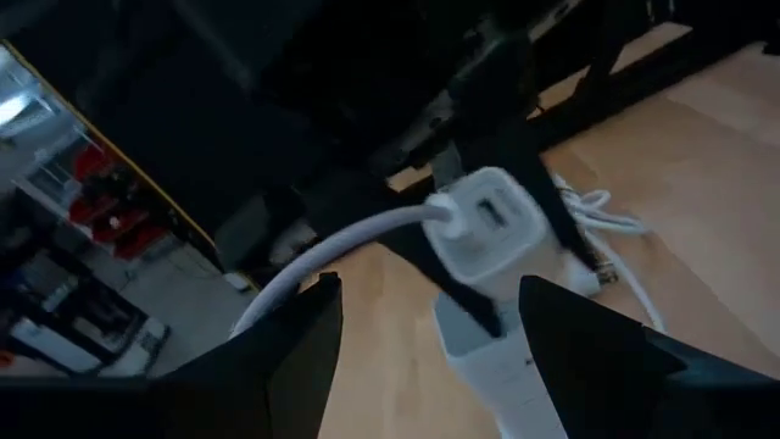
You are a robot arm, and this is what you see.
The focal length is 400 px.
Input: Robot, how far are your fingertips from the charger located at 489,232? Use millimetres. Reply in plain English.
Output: About 34mm.
